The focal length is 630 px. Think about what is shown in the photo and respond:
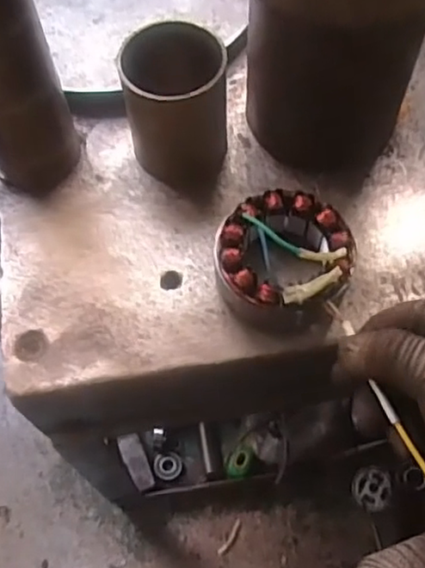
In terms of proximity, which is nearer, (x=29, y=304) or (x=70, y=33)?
(x=29, y=304)

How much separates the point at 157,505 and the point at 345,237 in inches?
20.20

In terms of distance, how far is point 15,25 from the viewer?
36.8cm

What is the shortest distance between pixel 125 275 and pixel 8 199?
0.368 ft

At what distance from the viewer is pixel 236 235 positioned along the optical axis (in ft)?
1.331

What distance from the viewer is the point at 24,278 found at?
434 millimetres

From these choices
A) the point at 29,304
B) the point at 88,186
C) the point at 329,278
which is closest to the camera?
the point at 329,278

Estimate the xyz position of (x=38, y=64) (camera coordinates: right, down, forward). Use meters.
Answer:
(-0.109, -0.137, 0.399)

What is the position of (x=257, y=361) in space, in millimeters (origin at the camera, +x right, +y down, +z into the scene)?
(29, 50, 409)

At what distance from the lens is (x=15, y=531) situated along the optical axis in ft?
2.544

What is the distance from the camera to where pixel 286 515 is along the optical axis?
0.777 meters

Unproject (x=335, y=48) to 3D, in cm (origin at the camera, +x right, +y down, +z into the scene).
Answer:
(7.5, -14.5, 39.7)

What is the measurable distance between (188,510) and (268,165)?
48.6cm

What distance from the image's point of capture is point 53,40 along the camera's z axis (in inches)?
20.04

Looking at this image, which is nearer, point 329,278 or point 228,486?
point 329,278

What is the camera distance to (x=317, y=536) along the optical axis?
76.7 centimetres

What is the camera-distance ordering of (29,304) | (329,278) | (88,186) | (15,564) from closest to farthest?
(329,278) < (29,304) < (88,186) < (15,564)

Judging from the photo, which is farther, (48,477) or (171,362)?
(48,477)

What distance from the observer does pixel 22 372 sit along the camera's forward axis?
403mm

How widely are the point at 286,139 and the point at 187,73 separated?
83mm

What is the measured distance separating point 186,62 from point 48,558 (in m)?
0.619

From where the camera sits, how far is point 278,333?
41.1cm

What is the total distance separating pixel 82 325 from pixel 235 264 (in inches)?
4.31
